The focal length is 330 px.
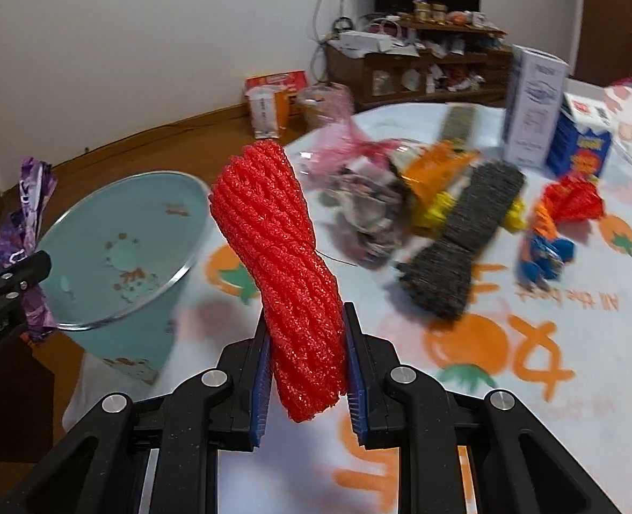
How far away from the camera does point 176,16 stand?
1354 millimetres

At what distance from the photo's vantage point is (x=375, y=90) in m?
1.65

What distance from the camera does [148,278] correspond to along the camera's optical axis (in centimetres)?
43.7

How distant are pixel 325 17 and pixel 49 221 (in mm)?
1983

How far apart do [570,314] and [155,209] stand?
442 mm

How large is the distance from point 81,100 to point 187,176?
1853 mm

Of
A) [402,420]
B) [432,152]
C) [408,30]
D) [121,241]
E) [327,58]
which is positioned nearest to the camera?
[402,420]

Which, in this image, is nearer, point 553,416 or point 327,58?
point 553,416

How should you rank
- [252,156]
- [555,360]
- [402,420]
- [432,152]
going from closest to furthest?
[402,420] < [252,156] < [555,360] < [432,152]

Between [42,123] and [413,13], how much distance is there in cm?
238.7

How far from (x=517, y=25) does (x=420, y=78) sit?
5.301ft

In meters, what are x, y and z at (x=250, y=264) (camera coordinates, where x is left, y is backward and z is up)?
(0.024, -0.119, -0.003)

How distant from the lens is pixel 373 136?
1.157ft

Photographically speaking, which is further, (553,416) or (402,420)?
(553,416)

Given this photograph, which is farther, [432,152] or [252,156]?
[432,152]

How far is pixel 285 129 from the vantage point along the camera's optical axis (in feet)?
5.55

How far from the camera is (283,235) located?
0.12 m

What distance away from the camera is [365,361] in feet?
0.28

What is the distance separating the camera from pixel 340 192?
0.784 ft

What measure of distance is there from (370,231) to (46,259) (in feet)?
0.72

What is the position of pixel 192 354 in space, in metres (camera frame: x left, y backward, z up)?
(0.071, -0.178, -0.057)

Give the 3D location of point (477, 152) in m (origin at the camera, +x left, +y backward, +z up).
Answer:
(-0.164, -0.296, 0.102)

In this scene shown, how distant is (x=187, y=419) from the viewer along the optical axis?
0.203 ft
